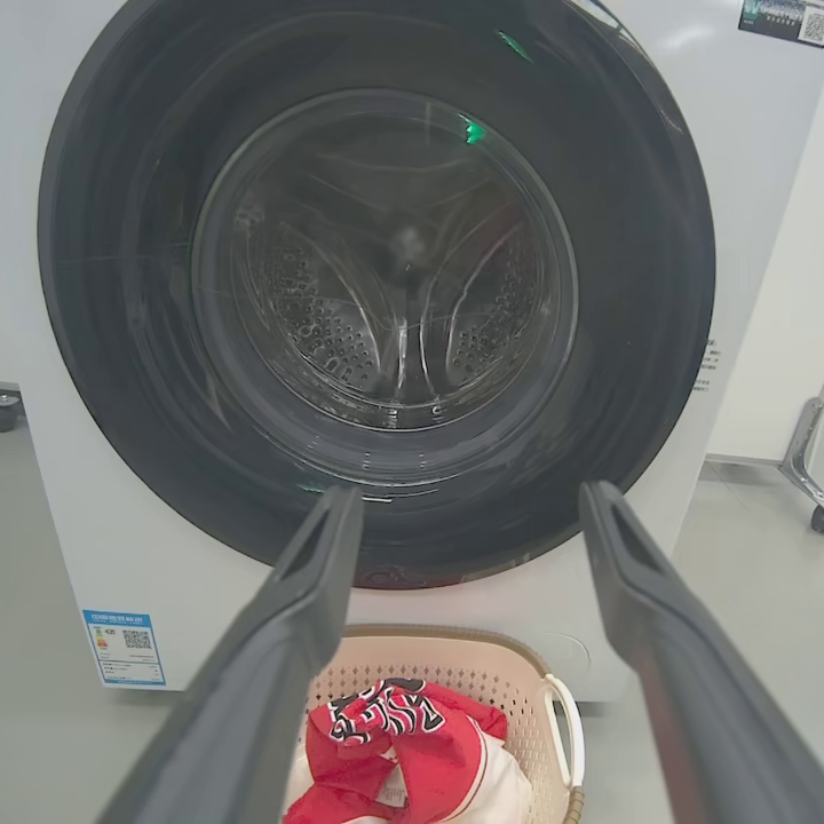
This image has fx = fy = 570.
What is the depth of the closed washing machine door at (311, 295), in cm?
38.9
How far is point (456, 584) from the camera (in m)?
0.485
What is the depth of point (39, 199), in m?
0.361
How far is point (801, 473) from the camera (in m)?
1.148
